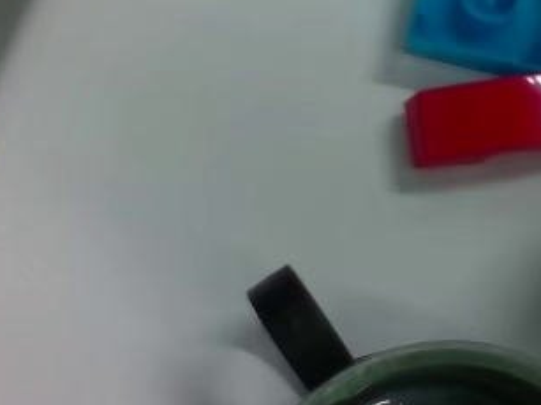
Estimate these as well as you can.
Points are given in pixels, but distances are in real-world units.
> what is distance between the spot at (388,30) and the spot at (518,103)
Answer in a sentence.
The real-world distance between the spot at (388,30) and the spot at (518,103) is approximately 1.4in.
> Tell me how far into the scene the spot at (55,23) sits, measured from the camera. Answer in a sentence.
The estimated depth of the spot at (55,23) from the camera is 10.0in.
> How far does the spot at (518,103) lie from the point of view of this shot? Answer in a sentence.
Along the camera's viewing axis, the spot at (518,103) is 9.0in out.
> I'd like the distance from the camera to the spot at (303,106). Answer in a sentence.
Along the camera's viewing axis, the spot at (303,106) is 9.7in out.
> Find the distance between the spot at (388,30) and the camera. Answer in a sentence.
The spot at (388,30) lies at roughly 9.7in from the camera.
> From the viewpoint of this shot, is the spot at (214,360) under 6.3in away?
Nope.
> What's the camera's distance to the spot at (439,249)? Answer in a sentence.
The z-distance from the camera to the spot at (439,249) is 9.4in.
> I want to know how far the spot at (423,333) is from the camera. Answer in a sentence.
Along the camera's viewing axis, the spot at (423,333) is 9.3in out.
